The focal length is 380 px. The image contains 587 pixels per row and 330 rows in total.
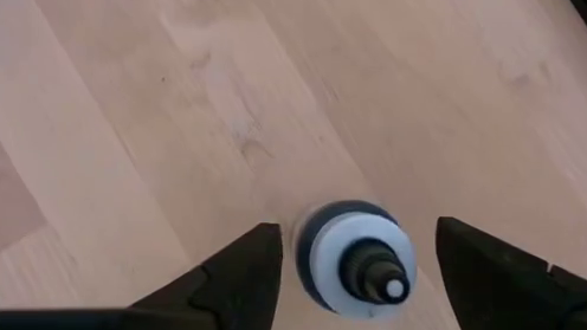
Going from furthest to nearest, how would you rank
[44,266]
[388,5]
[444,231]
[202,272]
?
1. [388,5]
2. [44,266]
3. [444,231]
4. [202,272]

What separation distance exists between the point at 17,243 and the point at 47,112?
0.067 m

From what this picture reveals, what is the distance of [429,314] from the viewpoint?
0.197 meters

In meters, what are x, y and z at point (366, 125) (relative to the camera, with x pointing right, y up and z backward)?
(0.041, 0.022, -0.211)

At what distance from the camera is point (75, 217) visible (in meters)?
0.201

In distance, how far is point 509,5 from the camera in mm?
223

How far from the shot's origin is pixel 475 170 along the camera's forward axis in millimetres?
209

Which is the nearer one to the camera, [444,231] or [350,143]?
[444,231]

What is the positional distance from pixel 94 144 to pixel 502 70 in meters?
0.233

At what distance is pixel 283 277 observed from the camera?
199 millimetres

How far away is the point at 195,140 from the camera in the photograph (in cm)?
20.8

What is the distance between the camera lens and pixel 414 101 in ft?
0.701

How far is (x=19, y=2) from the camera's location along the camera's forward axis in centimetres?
21.4

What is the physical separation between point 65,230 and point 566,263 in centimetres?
26.9

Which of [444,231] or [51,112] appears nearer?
[444,231]

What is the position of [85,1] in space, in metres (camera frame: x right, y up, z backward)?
(-0.112, 0.089, -0.215)

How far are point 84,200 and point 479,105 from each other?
0.222 metres

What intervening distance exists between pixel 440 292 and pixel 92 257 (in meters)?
0.181

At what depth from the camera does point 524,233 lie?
0.204 meters

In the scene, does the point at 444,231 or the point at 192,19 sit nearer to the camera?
the point at 444,231

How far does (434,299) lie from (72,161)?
203 mm

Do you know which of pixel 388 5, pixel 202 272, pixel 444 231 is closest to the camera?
pixel 202 272

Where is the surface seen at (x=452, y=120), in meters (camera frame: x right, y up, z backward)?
(0.092, 0.026, -0.213)
